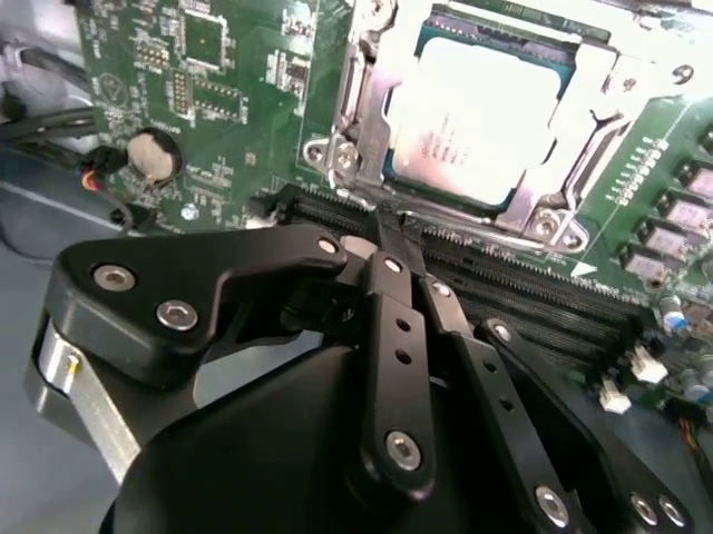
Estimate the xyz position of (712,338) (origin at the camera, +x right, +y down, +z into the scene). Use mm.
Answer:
(127, 26, 155)

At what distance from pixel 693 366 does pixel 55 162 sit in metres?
0.299

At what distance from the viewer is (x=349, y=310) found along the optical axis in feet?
0.365

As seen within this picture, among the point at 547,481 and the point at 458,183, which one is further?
the point at 458,183

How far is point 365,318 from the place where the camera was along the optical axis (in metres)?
0.094

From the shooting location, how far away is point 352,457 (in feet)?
0.204

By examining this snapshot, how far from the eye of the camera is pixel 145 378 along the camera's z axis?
0.225 feet

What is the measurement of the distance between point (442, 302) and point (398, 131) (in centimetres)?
5.6

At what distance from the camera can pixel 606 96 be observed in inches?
4.62

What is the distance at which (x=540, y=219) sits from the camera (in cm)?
14.1

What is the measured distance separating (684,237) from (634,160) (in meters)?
0.028

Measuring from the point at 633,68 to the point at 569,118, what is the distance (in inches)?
0.72

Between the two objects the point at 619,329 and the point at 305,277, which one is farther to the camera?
the point at 619,329

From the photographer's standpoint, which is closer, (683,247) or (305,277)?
(305,277)

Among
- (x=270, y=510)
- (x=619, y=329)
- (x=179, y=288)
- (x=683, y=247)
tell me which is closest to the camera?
(x=270, y=510)

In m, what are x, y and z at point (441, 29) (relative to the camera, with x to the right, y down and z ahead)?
(0.024, -0.064, 0.119)

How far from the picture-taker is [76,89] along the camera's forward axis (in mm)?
194

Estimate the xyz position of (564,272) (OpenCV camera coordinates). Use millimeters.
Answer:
(75, 3, 157)

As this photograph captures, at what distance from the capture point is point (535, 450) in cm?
7.4

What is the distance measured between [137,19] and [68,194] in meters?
0.104

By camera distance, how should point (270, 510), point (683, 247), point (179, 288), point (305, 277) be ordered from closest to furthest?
point (270, 510) → point (179, 288) → point (305, 277) → point (683, 247)

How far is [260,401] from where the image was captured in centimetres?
6.9

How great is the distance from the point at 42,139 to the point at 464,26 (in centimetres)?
19.6
